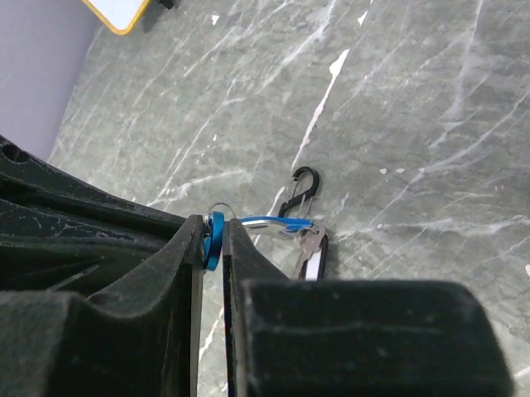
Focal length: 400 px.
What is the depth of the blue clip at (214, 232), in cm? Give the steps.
Real size ~ 2.4 cm
Endpoints: (209, 270), (217, 212)
Size in pixels = sqrt((217 - 209)**2 + (270 - 212)**2) = 59 px
Distance from the camera = focal length * real size / size in pixels = 400 * 2.4 / 59 = 16.3 cm
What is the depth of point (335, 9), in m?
0.308
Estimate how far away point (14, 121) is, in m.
0.661
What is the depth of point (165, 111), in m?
0.454
